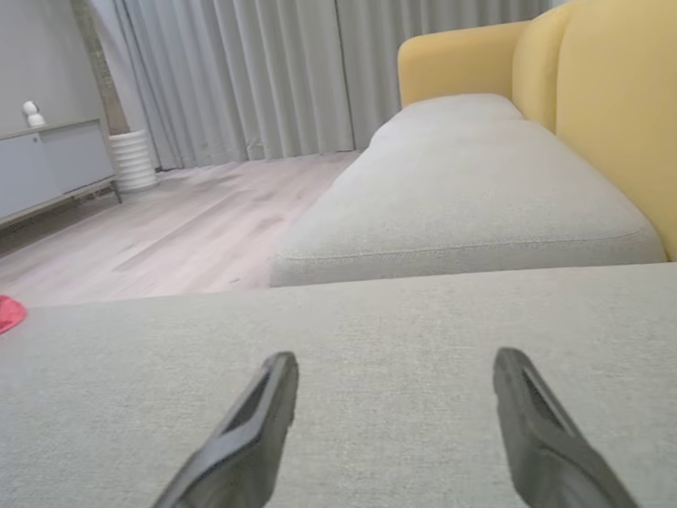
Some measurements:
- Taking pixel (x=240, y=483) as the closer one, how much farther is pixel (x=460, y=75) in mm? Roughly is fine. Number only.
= 2643
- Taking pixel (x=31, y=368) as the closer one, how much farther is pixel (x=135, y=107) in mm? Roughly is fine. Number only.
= 3501
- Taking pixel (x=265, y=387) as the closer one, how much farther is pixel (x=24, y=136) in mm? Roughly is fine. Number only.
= 2478
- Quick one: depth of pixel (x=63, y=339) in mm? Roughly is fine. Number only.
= 452
